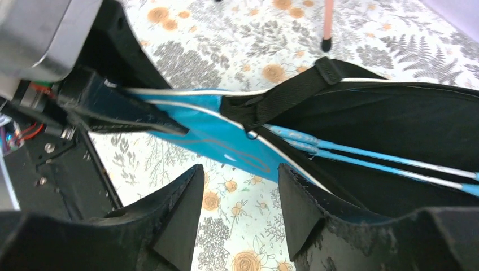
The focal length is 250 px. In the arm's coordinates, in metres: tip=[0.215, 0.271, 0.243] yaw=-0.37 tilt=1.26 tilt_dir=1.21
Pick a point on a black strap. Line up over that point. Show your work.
Black strap: pixel (261, 108)
Going straight down, the gripper lands at: (246, 208)
Gap right in the image ≈ 0.015 m
Gap up in the image ≈ 0.045 m
Image right, in the arm's axes = (cos(yaw), sin(yaw)) = (cos(-0.37), sin(-0.37)) = (0.932, -0.362)
Image up, in the arm's axes = (-sin(yaw), cos(yaw)) = (0.362, 0.932)
Move = gap right · image right + gap up · image up = 0.015 · (0.932, -0.362) + 0.045 · (0.362, 0.932) = (0.030, 0.037) m
Goal = tip + move = (0.215, 0.271) + (0.030, 0.037) = (0.245, 0.308) m
Distance to move = √(0.030² + 0.037²) = 0.048 m
Lined up already (within 0.02 m)? 0.048 ≥ 0.02, so no
